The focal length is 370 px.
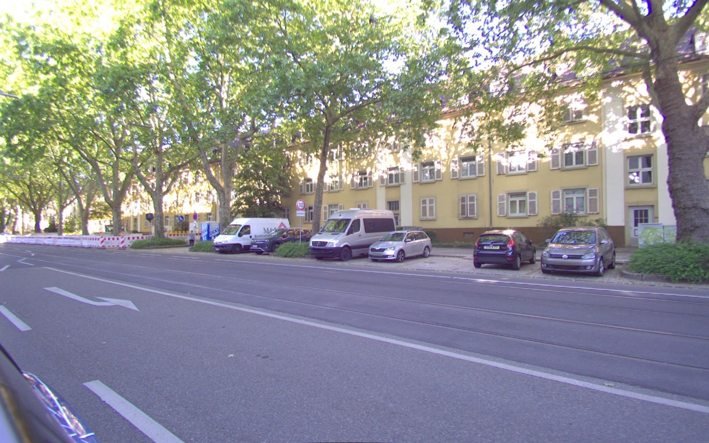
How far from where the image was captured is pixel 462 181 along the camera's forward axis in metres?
28.2

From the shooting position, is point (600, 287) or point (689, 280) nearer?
point (600, 287)

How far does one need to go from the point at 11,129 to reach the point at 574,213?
44914 mm

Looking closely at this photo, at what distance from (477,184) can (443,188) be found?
266 centimetres

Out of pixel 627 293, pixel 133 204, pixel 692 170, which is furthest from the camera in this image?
pixel 133 204

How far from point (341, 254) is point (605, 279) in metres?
10.6

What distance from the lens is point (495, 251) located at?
13832 mm

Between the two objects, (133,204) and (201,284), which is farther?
(133,204)

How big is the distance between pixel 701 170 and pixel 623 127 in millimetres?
12656

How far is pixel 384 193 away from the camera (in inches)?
1280

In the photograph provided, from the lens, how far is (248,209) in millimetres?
36998

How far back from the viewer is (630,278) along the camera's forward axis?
11.2m

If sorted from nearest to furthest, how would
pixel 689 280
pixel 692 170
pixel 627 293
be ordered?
pixel 627 293
pixel 689 280
pixel 692 170

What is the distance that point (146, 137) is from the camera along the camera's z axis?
30549 mm

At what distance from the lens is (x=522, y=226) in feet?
83.6

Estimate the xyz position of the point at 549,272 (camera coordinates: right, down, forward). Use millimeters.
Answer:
(6927, 1765, 12723)

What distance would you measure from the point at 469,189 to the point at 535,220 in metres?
5.12

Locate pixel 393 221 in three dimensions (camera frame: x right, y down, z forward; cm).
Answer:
(259, 9, 2174)

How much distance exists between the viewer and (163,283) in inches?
399

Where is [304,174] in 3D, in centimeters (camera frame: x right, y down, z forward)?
(-475, -470, 3904)

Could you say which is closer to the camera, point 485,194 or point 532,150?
point 532,150

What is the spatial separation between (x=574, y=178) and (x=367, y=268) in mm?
16578

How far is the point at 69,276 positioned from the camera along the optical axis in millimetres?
12460
